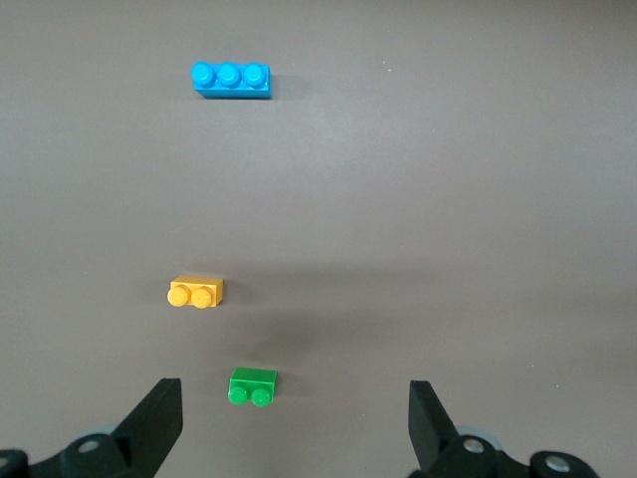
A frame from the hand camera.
Query: Suppose the block located at 215,80 gets flicked horizontally so it crosses the whole picture before leaving. Does it go right or left?
Result: right
Query: If grasping right here misses the block located at 215,80, was the gripper too far to the left or right in the camera view?
Result: right
